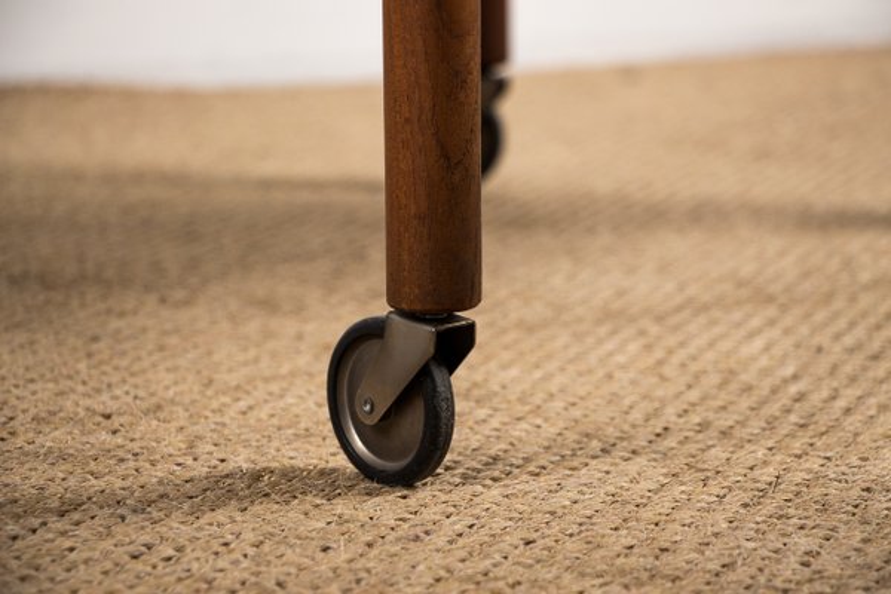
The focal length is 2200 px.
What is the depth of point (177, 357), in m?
0.918
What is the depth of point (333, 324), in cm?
97.7
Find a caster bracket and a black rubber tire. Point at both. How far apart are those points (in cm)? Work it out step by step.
Caster bracket: pixel (412, 357), depth ≈ 75.0 cm
Black rubber tire: pixel (431, 412), depth ≈ 74.8 cm
Gap in the image plane ≈ 2.0 cm
Depth gap = 75.0 - 74.8 = 0.2 cm
Total distance = sqrt(gap in the image plane^2 + depth gap^2) = sqrt(2.0^2 + 0.2^2) = 2.0 cm
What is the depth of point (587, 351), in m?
0.937
